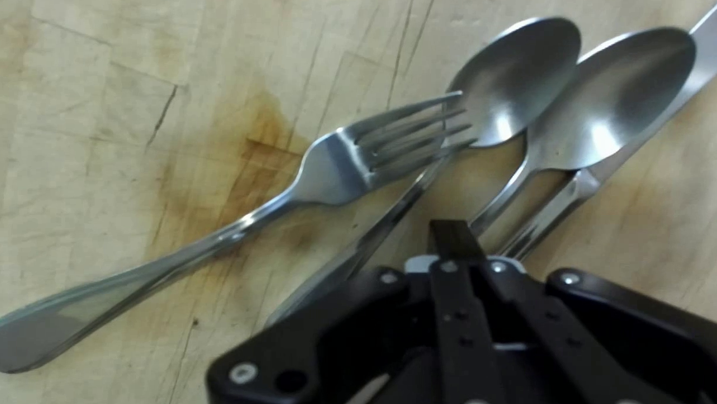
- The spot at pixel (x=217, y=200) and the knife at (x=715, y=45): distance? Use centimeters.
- approximately 20.6 cm
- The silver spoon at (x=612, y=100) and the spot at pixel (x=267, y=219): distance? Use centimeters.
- approximately 13.9 cm
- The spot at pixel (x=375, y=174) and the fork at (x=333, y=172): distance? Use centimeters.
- approximately 1.5 cm
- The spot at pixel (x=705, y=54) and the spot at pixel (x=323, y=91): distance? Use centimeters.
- approximately 15.5 cm
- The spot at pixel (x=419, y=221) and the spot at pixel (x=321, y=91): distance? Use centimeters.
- approximately 6.6 cm
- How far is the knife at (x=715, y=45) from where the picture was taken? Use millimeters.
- approximately 171 mm
